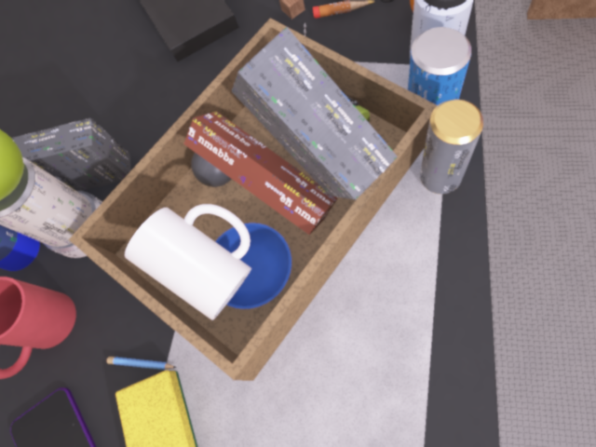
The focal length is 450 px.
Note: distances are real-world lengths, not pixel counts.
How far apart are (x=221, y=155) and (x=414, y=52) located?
250 millimetres

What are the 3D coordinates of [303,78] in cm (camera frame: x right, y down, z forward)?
(0.5, -13.4, 41.6)

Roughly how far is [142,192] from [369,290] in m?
0.309

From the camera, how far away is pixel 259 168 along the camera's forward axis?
514 mm

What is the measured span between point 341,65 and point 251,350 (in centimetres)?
36.0

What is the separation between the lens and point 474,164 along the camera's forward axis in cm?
56.6

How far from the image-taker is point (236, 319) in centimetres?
54.7

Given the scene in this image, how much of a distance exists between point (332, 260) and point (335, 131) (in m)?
0.156

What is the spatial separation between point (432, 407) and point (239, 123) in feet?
1.456

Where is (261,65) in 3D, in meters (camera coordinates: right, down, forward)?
(-0.033, -0.143, 0.407)

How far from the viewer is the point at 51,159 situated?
571mm

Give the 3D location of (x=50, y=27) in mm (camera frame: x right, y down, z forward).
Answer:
(-410, -327, 775)

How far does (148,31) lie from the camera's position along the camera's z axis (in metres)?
0.737

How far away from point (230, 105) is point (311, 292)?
0.286 metres

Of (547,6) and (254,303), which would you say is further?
(547,6)

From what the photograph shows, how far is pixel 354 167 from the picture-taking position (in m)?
0.435

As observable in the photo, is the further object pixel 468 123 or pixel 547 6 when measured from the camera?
pixel 547 6

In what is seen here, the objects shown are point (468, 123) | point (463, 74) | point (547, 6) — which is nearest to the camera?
point (468, 123)

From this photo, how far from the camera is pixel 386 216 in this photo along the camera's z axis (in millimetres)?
562

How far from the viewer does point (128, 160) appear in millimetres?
651

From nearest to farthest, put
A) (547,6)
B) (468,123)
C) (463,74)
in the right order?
(468,123), (463,74), (547,6)

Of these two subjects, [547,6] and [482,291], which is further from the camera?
[547,6]

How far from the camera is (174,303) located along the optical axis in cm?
56.8
